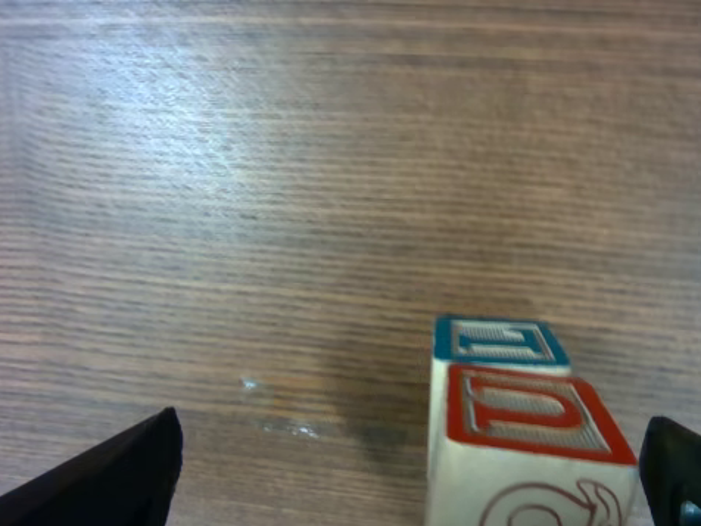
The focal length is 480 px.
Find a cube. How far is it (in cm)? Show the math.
Location: (535, 470)
Opposite edges: (436, 447), (629, 447)
Size in the image = 629 - 436 = 193 px
Physical size ≈ 3.0 cm
Distance = focal length × physical size / size in the image = 480 × 3.0 / 193 = 7.5 cm
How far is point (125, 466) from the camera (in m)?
0.08
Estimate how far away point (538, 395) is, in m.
0.09
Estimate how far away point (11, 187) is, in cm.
13.6
